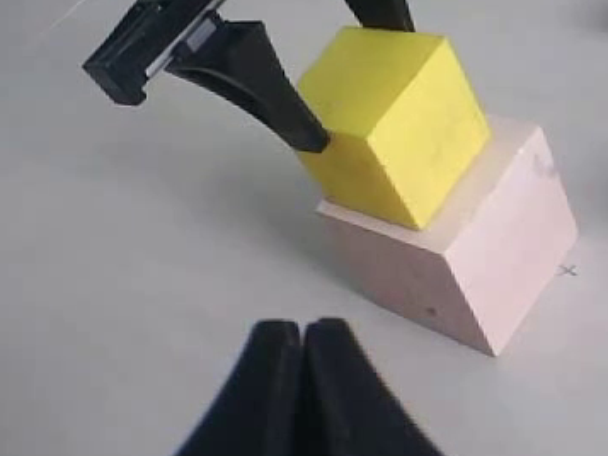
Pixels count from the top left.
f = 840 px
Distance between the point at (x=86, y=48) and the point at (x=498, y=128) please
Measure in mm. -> 567
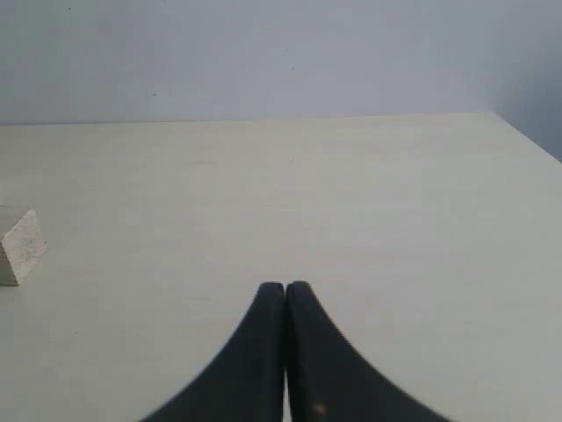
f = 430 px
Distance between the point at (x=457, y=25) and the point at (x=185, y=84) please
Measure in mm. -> 409
